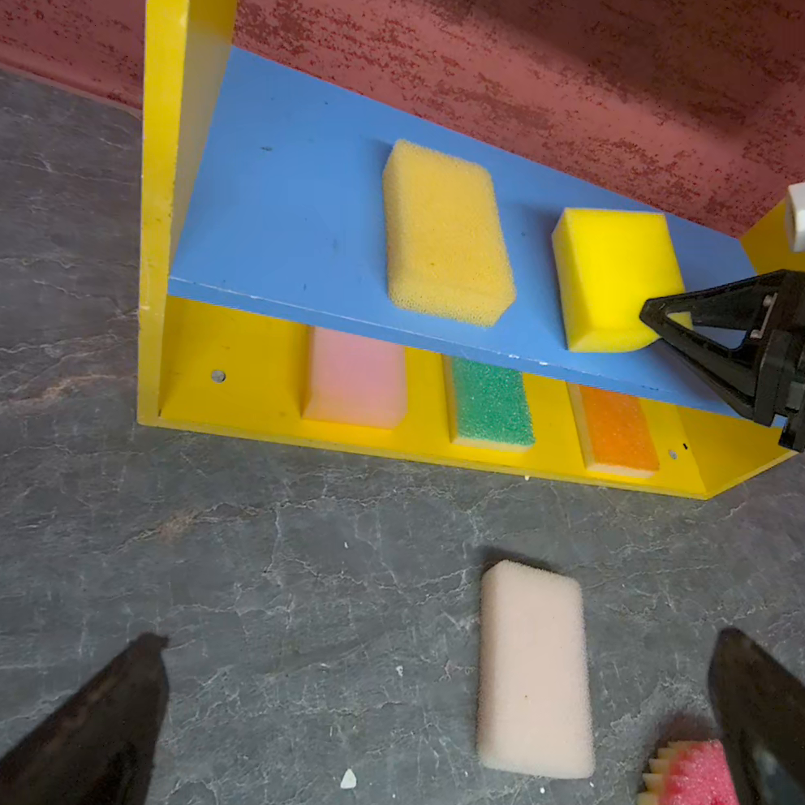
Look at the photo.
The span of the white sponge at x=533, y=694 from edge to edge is 75 mm.
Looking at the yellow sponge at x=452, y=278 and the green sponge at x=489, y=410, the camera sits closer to the yellow sponge.
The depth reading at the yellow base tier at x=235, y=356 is 400 mm.
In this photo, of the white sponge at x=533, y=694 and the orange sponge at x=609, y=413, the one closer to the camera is the white sponge.
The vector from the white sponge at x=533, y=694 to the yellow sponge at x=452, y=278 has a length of 250 mm.
